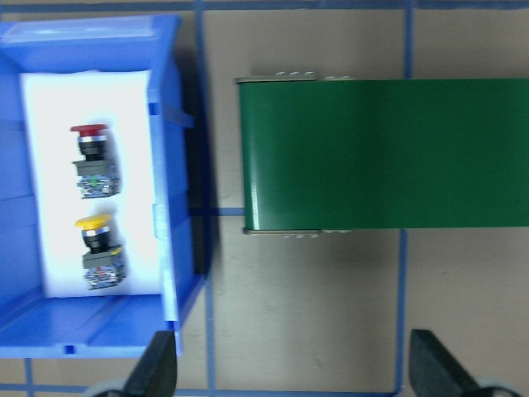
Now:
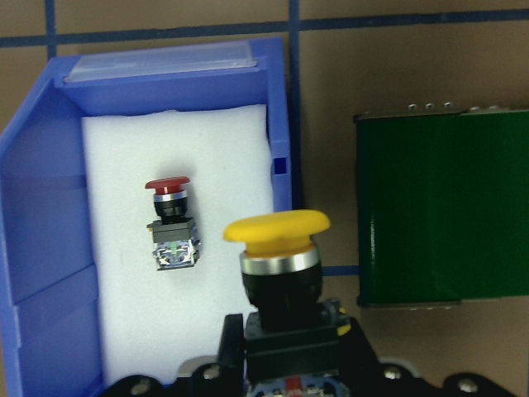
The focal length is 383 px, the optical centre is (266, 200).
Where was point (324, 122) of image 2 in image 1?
[223, 87]
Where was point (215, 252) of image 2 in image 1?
[127, 187]
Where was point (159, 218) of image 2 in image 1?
[83, 157]
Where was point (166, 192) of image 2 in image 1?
[87, 134]
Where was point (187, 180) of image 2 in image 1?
[105, 127]
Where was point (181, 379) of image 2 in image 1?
on the gripper
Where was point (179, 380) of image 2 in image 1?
on the gripper
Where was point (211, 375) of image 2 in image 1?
on the gripper
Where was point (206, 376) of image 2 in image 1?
on the gripper
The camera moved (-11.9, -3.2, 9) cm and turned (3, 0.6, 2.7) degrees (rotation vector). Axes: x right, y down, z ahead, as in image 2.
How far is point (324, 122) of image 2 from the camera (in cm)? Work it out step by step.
Same point in image 1: (223, 87)
Lens distortion: small
With the camera's turn undone = (223, 87) rotated by (-3, -0.6, -2.7) degrees = (215, 111)
Disparity in x = 215 - 324 = -109 px
Pixels from centre = 215 - 266 = -51 px
Depth = (focal length * move right - pixels from centre * move ahead) / disparity = (383 * (-11.9) - (-51) * 9) / (-109) = (-4557.7 - (-459)) / (-109) = -4098.7 / (-109) = 37.6 cm
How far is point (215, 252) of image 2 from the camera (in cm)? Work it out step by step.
Same point in image 1: (127, 187)
Lens distortion: small
With the camera's turn undone = (127, 187) rotated by (-3, -0.6, -2.7) degrees = (122, 214)
Disparity in x = 122 - 215 = -93 px
Pixels from centre = 122 - 266 = -144 px
Depth = (focal length * move right - pixels from centre * move ahead) / disparity = (383 * (-11.9) - (-144) * 9) / (-93) = (-4557.7 - (-1296)) / (-93) = -3261.7 / (-93) = 35.1 cm
